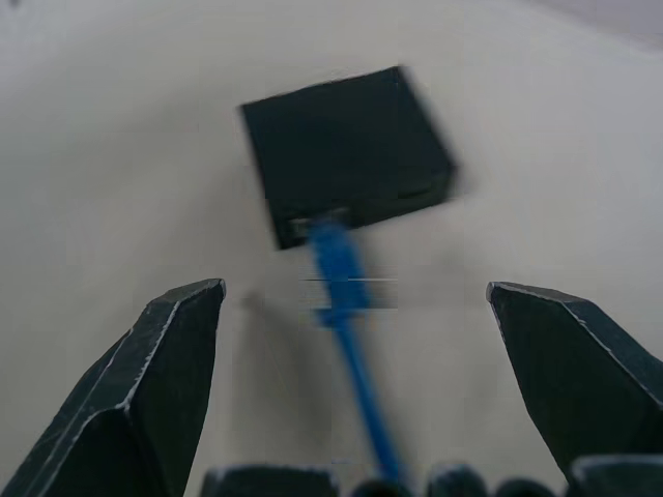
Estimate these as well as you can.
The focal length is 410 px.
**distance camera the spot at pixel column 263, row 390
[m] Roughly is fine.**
Depth: 0.10 metres.

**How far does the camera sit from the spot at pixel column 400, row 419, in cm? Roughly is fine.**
I'd say 10 centimetres.

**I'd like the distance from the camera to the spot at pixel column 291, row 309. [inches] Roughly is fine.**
The spot at pixel column 291, row 309 sits about 4 inches away.

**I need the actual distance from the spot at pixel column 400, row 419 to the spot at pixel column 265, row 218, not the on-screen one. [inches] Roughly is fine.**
The distance is about 3 inches.

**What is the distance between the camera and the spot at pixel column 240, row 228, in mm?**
Depth: 125 millimetres.

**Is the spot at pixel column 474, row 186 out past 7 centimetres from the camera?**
yep

